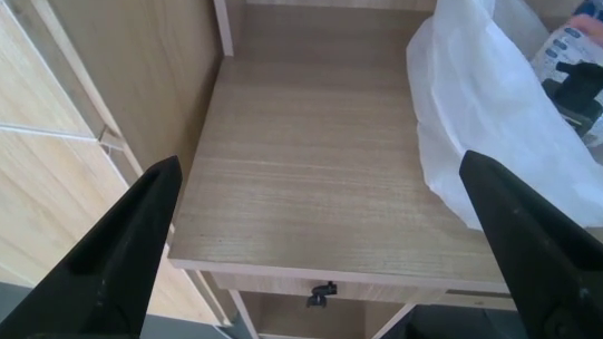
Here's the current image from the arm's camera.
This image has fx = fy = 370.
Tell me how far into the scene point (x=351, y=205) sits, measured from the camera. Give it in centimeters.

Estimated at 41.3 centimeters.

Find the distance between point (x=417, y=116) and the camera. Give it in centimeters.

Estimated at 47.9 centimeters.

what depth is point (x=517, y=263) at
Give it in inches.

I'd estimate 3.9 inches.

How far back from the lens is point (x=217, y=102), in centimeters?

Roughly 50.0 centimeters from the viewpoint.

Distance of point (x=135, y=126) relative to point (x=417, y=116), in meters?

Close to 0.336 meters.

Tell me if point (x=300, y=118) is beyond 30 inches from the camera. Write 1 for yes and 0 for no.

0

